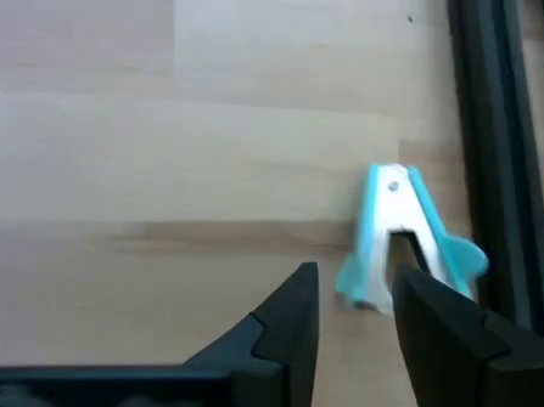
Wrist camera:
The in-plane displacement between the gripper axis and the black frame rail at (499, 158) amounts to 0.06 metres to the right and 0.02 metres up.
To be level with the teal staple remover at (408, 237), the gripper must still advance 0.05 metres.
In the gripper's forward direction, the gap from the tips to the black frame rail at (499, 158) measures 0.07 metres.
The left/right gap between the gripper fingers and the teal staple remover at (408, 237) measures 0.02 metres to the right.
